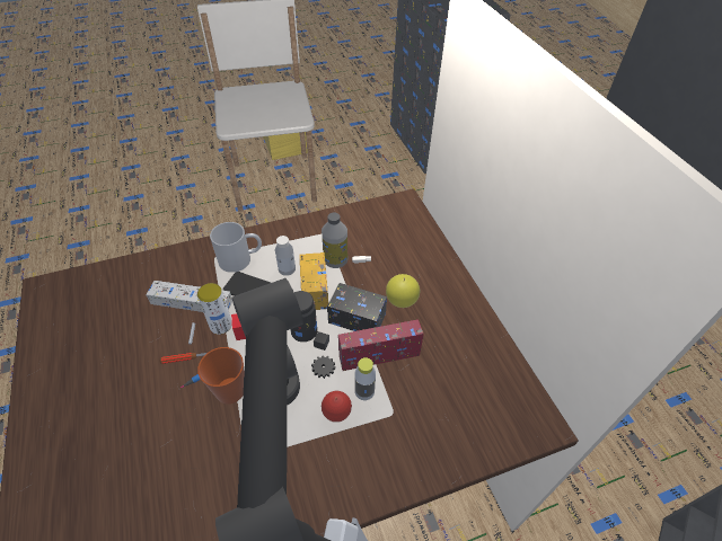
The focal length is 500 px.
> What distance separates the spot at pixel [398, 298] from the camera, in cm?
approx. 118.6 centimeters
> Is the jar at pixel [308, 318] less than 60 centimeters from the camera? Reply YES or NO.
NO
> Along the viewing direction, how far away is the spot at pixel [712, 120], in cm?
approx. 170.9 centimeters
